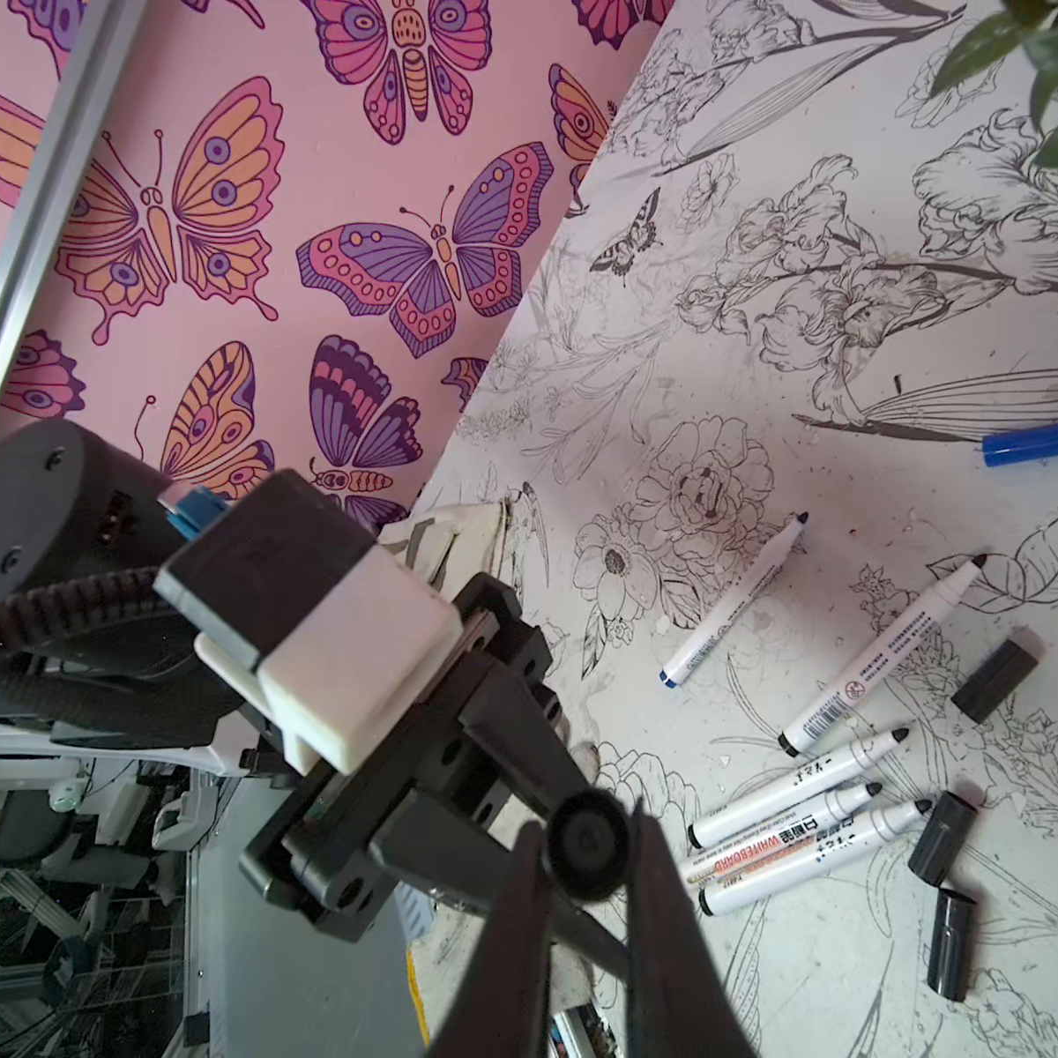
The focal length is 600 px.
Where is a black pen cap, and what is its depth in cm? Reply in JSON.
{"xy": [954, 813], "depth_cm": 24.2}
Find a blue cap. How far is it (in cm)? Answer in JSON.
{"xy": [1054, 438], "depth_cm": 25.4}
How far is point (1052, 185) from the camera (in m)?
0.293
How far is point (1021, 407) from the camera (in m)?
0.275
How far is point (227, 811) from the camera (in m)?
0.832
